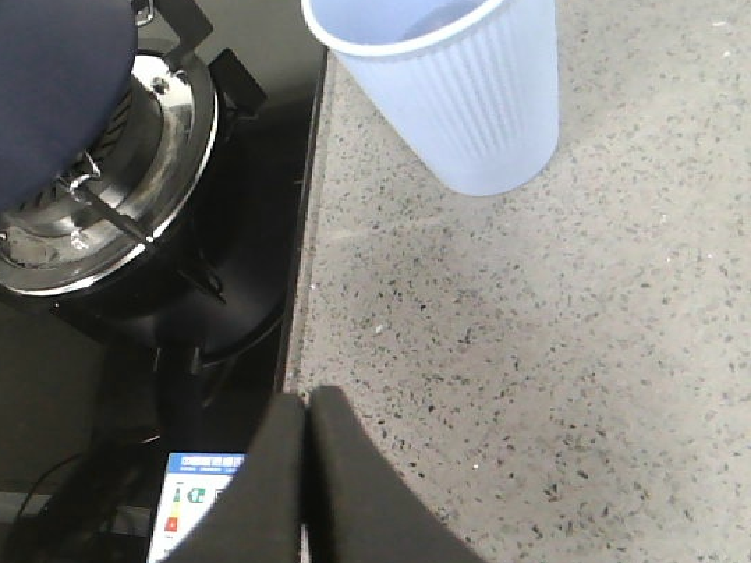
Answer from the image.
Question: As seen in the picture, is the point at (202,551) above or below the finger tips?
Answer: Below.

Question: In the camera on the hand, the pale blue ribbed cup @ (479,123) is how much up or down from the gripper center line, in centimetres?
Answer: up: 2.9

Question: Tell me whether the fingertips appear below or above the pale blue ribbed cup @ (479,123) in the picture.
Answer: Below.

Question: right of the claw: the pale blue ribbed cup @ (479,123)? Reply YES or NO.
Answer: YES.

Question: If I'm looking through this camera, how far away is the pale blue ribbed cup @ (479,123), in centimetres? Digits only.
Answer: 24.5

